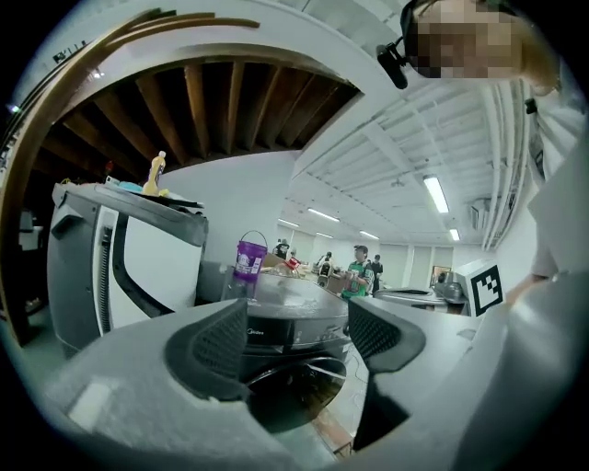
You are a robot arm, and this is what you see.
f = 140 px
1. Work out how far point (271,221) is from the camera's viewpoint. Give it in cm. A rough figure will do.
183 centimetres
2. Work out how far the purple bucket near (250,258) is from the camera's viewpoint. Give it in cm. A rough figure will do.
67 centimetres
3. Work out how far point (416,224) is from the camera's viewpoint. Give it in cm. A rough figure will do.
328 centimetres
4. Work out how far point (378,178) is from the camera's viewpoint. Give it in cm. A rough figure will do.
220 centimetres
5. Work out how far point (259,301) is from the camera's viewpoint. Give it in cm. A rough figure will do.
44 centimetres
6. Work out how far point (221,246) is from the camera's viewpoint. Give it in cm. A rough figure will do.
155 centimetres
